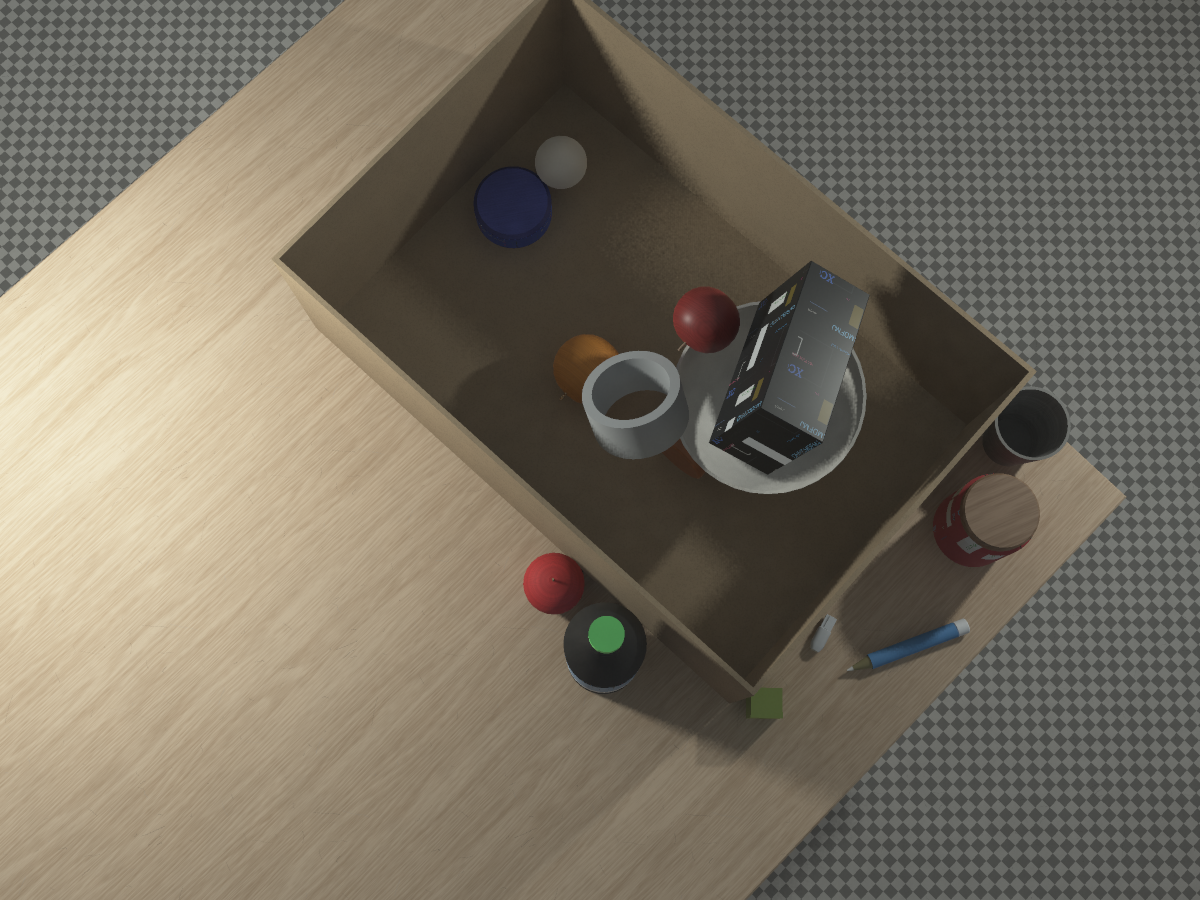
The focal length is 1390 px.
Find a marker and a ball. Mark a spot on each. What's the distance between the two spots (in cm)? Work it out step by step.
Marker: pixel (912, 645), depth ~ 143.6 cm
Ball: pixel (561, 162), depth ~ 148.3 cm
Offset in the image plane ~ 62.5 cm
Depth offset = 148.3 - 143.6 = 4.7 cm
Straight-line distance = sqrt(offset in the image plane**2 + depth offset**2) = sqrt(62.5**2 + 4.7**2) = 62.7 cm
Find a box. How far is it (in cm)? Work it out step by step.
Pixel: (790, 369)
Opposite edges: (756, 468), (827, 270)
Size in the image = sqrt((827 - 756)**2 + (468 - 270)**2) = 210 px
True size ~ 19.2 cm
Distance from the camera = focal length * true size / size in the image = 1390 * 19.2 / 210 = 127.1 cm
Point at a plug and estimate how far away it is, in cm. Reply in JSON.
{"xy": [822, 634], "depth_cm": 144.0}
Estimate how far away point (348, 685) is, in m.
1.44
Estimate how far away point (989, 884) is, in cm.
204.3
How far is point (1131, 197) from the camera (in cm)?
227.1
